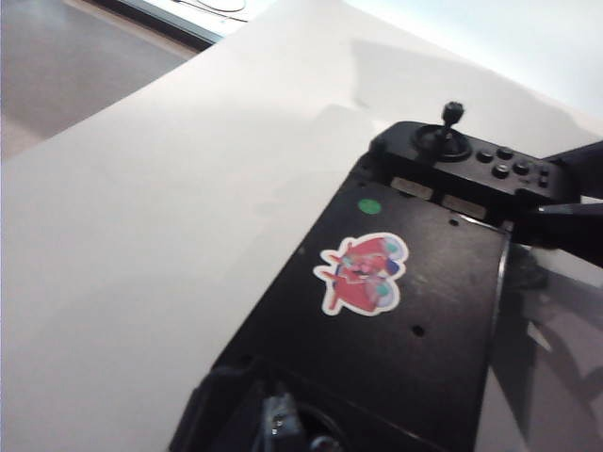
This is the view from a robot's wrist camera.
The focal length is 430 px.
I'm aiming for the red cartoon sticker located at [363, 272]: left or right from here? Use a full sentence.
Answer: In this image, the red cartoon sticker located at [363, 272] sits on the gripper's right.
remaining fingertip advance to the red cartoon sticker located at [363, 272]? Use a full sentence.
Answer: Ignoring sideways offset, the red cartoon sticker located at [363, 272] is ahead of the fingertips along the gripper's pointing direction by 3 inches.
